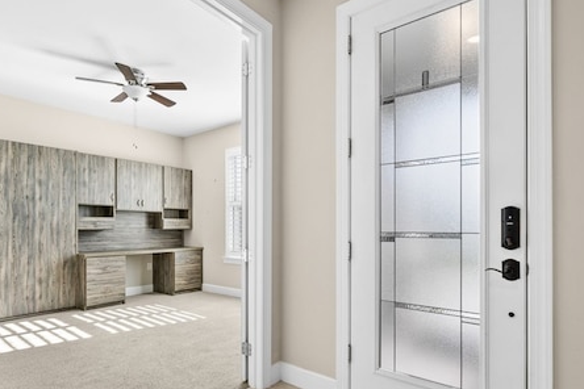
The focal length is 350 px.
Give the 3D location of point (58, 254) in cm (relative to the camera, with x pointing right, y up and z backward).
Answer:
(-314, -83, -471)

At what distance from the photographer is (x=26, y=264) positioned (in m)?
4.42

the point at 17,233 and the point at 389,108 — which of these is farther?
the point at 17,233

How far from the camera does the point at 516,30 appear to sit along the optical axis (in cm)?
167

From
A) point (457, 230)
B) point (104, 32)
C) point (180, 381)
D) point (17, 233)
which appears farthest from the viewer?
point (17, 233)

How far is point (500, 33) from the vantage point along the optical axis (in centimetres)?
171

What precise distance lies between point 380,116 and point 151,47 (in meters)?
2.57

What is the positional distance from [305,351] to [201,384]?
0.79m

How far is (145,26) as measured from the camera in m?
3.21

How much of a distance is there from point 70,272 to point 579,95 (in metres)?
5.61

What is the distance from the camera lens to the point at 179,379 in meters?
2.47

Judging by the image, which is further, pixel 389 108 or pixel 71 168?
pixel 71 168

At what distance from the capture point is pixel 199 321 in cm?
414

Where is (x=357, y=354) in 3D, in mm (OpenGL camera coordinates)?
(397, -978, -2043)

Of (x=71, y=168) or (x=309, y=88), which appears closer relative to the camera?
(x=309, y=88)

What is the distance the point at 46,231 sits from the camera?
15.1 ft

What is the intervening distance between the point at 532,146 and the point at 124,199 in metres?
5.40

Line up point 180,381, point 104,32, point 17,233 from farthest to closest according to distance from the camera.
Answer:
point 17,233 > point 104,32 > point 180,381

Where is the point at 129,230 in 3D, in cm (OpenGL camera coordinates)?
(-269, -63, -584)

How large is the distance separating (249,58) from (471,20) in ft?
4.50

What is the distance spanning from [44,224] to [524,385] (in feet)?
17.4

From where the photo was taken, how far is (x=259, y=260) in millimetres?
2339

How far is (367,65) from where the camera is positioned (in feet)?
7.09
